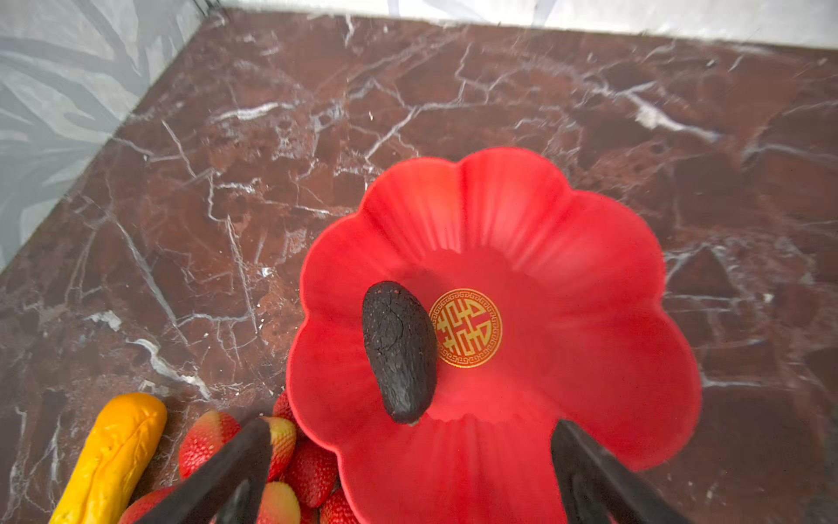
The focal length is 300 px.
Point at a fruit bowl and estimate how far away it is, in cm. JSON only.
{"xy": [544, 227], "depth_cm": 23.1}
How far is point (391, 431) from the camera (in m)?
0.209
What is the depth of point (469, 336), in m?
0.237
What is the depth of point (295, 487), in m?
0.192
